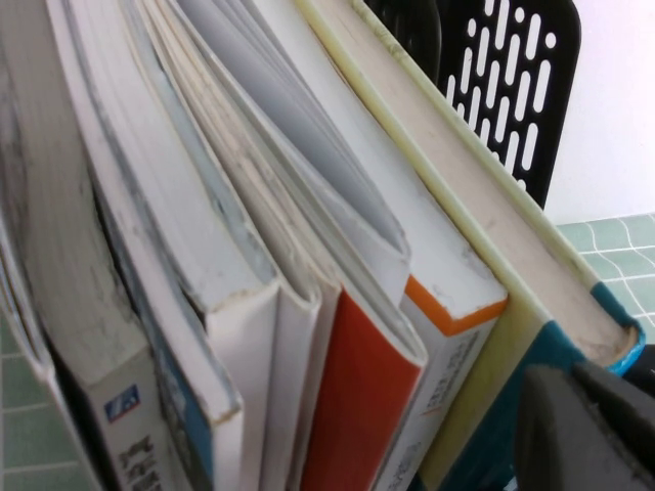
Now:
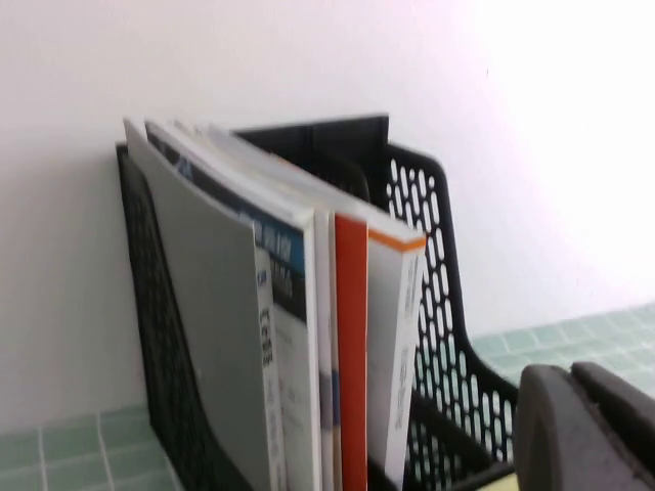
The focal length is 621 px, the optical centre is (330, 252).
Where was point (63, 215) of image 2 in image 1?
out of view
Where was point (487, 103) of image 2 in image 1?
out of view
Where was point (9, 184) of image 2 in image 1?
out of view
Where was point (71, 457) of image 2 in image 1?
out of view
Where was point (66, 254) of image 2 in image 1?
out of view
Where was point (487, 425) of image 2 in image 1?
hidden
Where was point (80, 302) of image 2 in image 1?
out of view
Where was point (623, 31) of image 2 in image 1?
out of view
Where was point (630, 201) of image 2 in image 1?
out of view
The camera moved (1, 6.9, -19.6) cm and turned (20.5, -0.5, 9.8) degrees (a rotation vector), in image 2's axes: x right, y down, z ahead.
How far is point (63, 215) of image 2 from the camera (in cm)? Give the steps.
Same point in image 1: out of view, so can't triangulate
Estimated depth ~ 52.1 cm
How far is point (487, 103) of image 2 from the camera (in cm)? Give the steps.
Same point in image 1: out of view, so can't triangulate
Estimated depth ~ 67.8 cm
